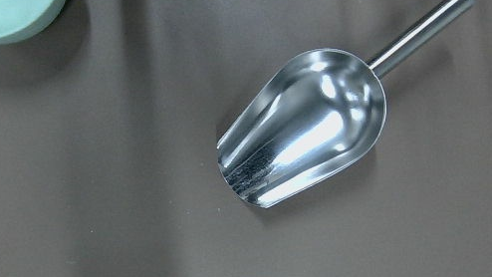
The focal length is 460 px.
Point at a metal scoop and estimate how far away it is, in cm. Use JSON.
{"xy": [316, 118], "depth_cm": 38.2}
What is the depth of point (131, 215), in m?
0.411
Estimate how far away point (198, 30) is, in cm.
41.7
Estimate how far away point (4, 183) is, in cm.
41.6
